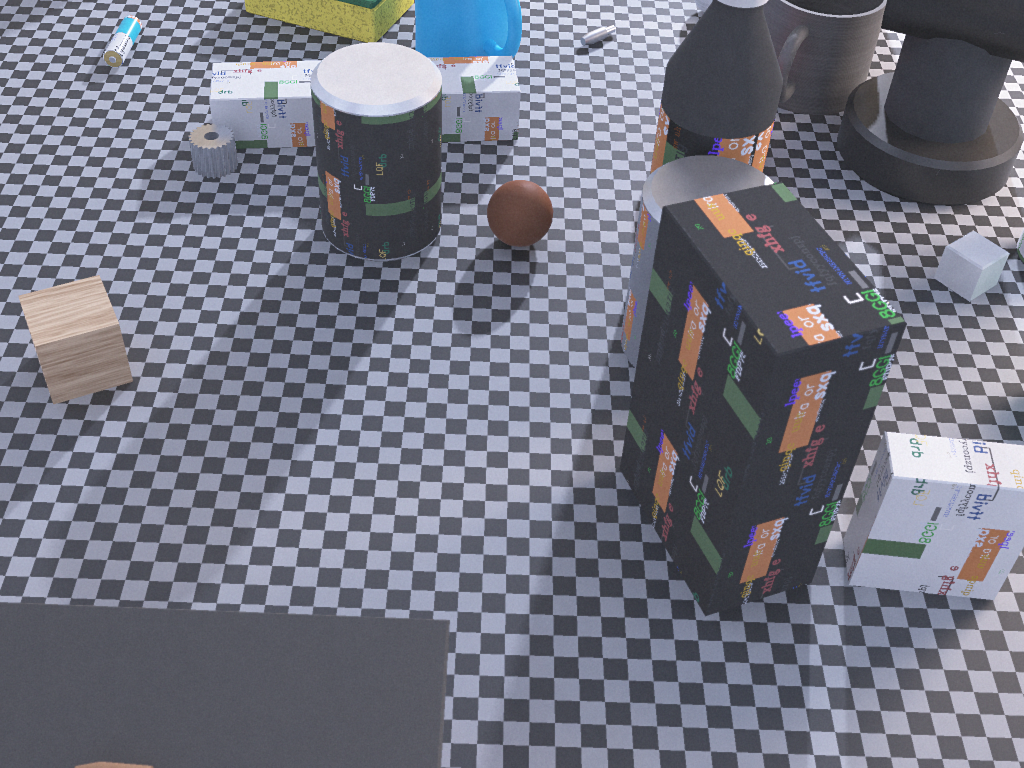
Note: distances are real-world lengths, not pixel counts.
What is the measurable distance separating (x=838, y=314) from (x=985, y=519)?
14.4 centimetres

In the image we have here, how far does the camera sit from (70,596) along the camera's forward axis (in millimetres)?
571

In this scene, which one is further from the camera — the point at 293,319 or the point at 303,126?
the point at 303,126

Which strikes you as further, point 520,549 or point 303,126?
point 303,126

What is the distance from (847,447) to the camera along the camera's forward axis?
1.710 ft

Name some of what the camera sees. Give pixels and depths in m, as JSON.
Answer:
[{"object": "ball", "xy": [520, 213], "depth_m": 0.736}, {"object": "gear", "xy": [213, 150], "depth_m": 0.788}]

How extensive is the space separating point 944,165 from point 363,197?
0.373 meters

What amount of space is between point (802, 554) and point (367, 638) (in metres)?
0.237

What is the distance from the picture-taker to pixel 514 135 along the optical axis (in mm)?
844

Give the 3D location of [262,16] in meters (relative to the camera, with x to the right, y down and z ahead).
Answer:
(-0.192, -0.282, 0.949)

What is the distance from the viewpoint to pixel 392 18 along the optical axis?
3.087 ft

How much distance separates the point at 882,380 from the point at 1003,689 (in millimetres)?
170

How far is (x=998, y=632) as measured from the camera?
22.85 inches

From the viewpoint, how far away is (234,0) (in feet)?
3.164

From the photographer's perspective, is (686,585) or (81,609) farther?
(686,585)

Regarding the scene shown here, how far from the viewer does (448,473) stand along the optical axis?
634mm

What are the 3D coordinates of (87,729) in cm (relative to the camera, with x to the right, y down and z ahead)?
(-13.5, 11.0, 39.3)

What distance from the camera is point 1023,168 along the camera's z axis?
85.1 cm
